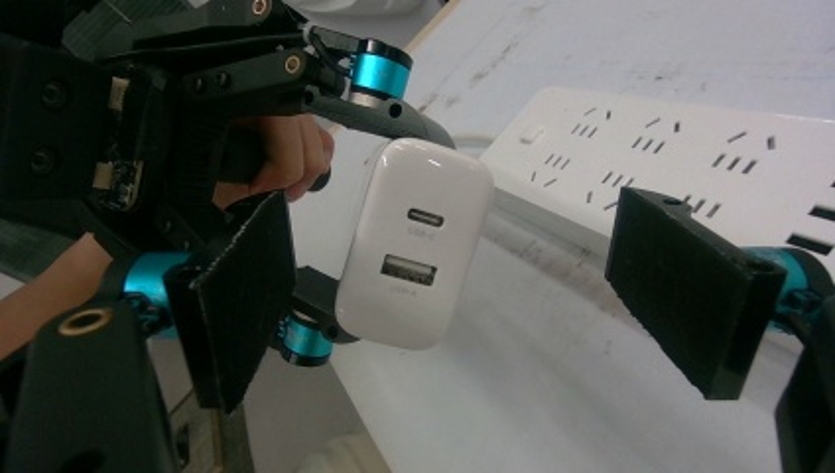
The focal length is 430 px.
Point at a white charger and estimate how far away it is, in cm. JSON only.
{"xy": [430, 186], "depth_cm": 9.4}
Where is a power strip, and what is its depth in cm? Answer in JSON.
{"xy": [743, 162], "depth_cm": 18.5}
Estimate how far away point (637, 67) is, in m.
0.302
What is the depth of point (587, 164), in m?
0.236
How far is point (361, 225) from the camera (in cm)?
9.7
